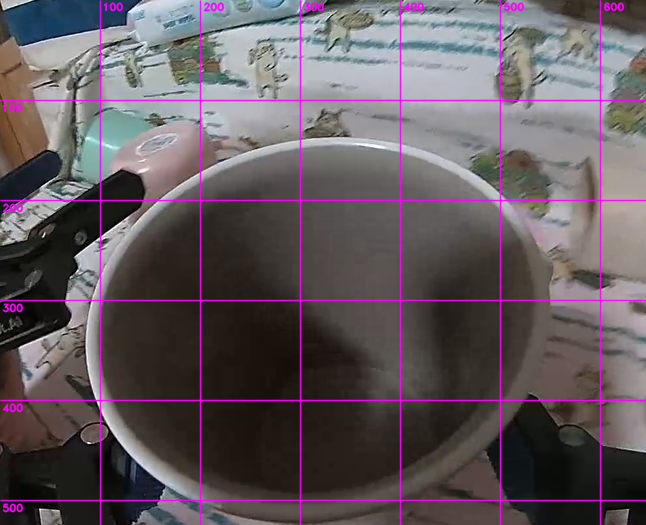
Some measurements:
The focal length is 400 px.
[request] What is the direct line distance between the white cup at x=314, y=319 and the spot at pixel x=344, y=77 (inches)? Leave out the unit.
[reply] 8.2
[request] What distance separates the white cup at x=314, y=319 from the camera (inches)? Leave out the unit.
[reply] 5.5
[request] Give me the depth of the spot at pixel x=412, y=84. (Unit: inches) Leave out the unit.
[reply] 10.1
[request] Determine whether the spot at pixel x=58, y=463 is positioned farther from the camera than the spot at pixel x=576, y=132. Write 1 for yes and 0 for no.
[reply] 0
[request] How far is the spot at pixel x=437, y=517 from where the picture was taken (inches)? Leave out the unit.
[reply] 5.6
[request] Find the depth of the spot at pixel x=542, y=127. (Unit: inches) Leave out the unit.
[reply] 9.1
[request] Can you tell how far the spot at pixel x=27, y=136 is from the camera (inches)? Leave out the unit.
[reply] 40.1
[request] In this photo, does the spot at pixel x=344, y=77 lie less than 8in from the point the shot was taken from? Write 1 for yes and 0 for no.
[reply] 0
